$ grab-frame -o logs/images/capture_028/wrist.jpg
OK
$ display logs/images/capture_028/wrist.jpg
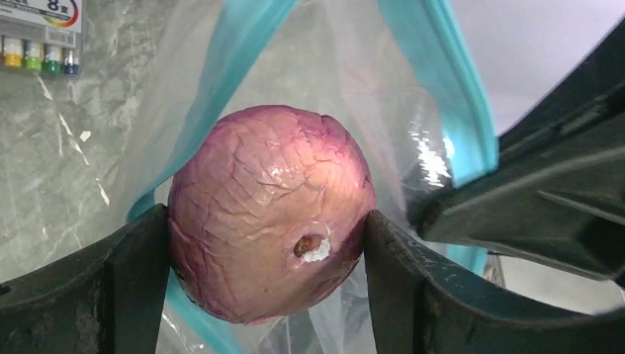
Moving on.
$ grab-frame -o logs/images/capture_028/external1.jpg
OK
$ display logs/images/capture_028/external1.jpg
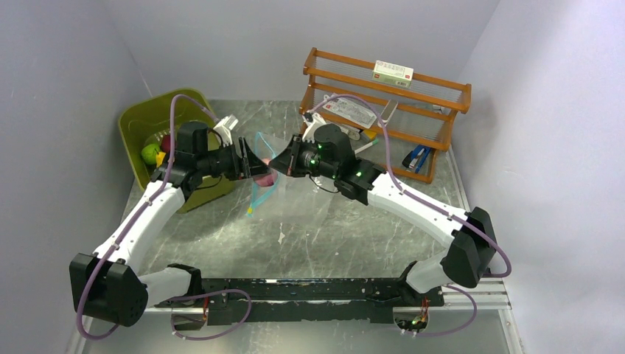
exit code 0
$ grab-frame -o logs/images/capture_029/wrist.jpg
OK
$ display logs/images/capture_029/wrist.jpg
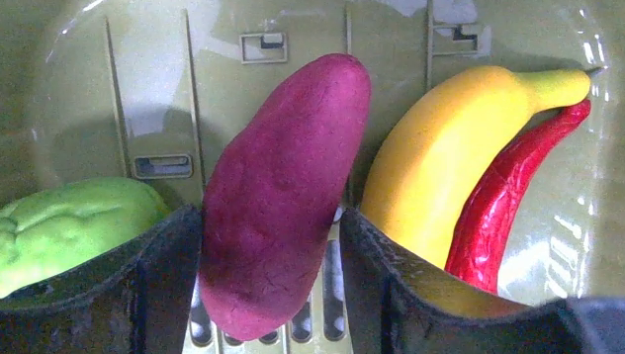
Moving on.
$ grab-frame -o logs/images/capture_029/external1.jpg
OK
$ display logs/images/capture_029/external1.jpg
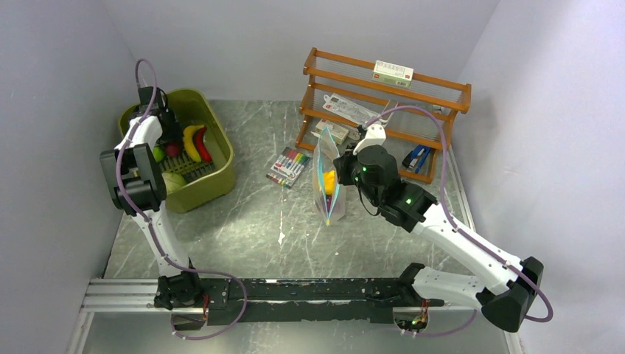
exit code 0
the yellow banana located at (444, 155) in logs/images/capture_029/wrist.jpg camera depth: 14.6 cm.
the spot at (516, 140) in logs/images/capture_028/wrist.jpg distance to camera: 13.0 cm.
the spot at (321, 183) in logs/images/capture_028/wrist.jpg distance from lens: 12.6 cm.
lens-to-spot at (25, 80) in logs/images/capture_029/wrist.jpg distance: 15.9 cm.
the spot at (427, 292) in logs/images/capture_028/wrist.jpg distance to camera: 8.1 cm.
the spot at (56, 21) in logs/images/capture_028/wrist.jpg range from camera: 27.7 cm.
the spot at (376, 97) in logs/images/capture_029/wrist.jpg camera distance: 17.7 cm.
